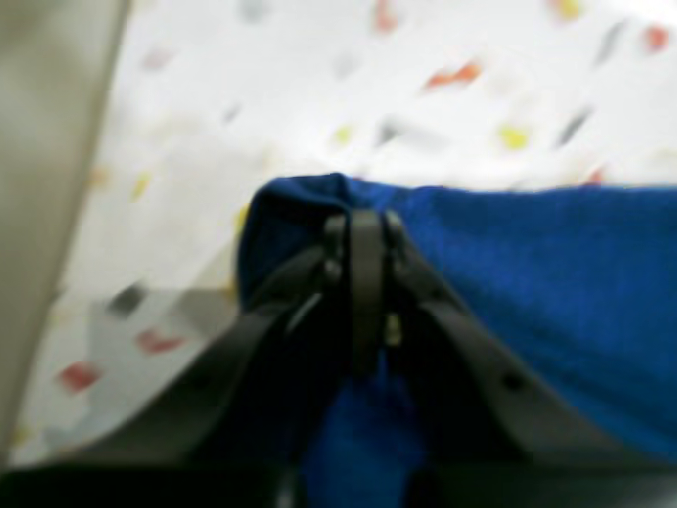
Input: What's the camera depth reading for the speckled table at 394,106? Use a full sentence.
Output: From the lens, the speckled table at 394,106 is about 5.0 in away.
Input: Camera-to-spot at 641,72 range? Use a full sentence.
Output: The depth of the spot at 641,72 is 4.8 in.
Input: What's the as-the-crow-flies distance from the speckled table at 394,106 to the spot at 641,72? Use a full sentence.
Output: The speckled table at 394,106 and the spot at 641,72 sit about 3.3 in from each other.
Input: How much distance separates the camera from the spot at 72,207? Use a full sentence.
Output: Along the camera's viewing axis, the spot at 72,207 is 5.3 in out.
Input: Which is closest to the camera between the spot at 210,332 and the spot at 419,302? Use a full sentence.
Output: Of the spot at 419,302 and the spot at 210,332, the one nearer the lens is the spot at 419,302.
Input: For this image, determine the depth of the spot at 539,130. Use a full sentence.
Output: Along the camera's viewing axis, the spot at 539,130 is 4.9 in out.
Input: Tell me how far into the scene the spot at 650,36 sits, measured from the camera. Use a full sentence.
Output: Along the camera's viewing axis, the spot at 650,36 is 4.8 in out.
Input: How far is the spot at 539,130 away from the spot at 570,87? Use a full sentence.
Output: The straight-line distance between the spot at 539,130 and the spot at 570,87 is 0.7 in.
